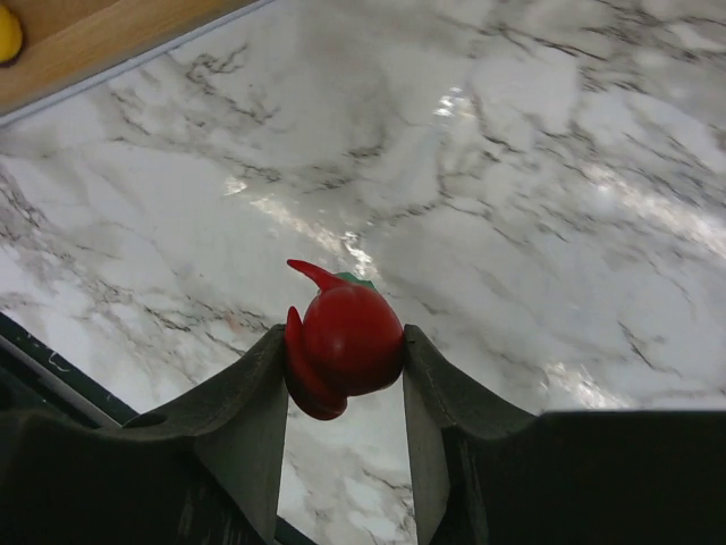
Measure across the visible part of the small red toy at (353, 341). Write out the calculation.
Physical size ≈ 3.4 cm
Edges: (285, 339), (402, 343)
Size in the image = √((402 − 285)² + (343 − 339)²) = 117 px
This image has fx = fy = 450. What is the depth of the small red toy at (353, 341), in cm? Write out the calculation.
Distance from the camera = focal length × physical size / size in the image = 450 × 3.4 / 117 = 13.1 cm
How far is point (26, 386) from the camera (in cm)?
29.4
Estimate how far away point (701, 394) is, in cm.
18.4
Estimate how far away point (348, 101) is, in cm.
19.7
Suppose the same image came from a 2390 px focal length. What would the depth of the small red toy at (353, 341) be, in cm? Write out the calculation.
Distance from the camera = focal length × physical size / size in the image = 2390 × 3.4 / 117 = 69.5 cm
